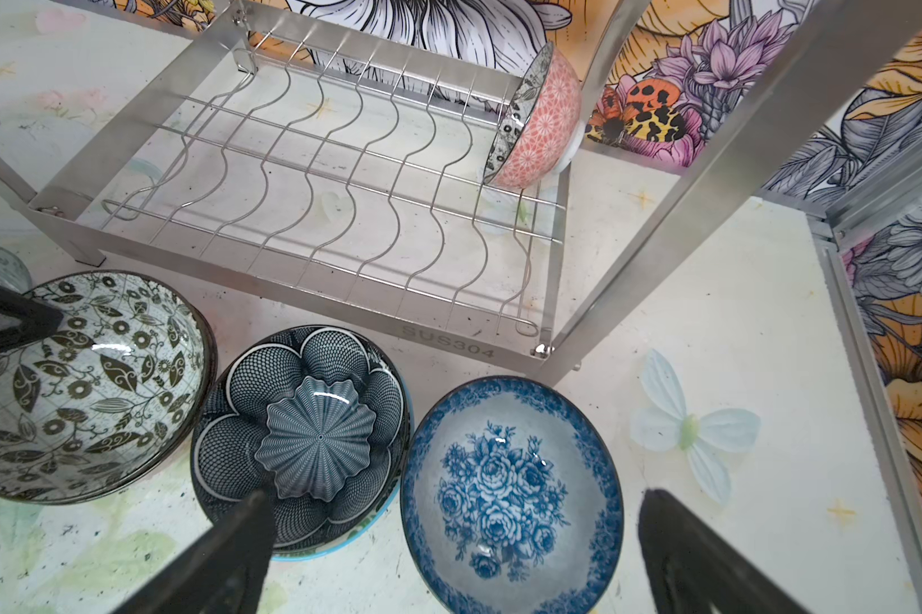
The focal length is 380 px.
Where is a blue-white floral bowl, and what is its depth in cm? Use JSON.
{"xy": [510, 491], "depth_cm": 24.4}
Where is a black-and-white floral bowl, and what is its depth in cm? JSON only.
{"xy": [65, 414], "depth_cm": 23.1}
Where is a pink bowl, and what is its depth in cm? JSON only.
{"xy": [541, 143], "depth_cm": 29.0}
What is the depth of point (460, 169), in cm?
41.1
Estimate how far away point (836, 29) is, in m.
0.089
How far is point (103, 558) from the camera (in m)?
0.228
